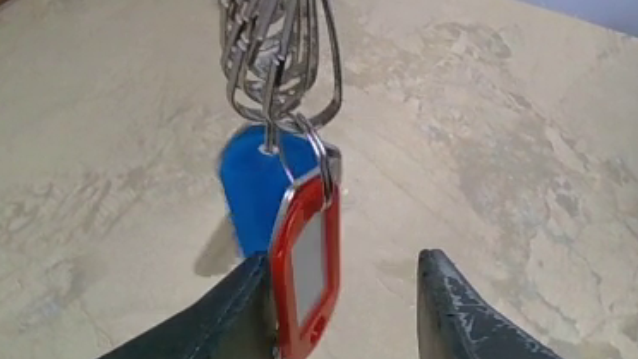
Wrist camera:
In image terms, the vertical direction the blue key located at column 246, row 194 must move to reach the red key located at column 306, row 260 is down.
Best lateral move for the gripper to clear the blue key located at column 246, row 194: right.
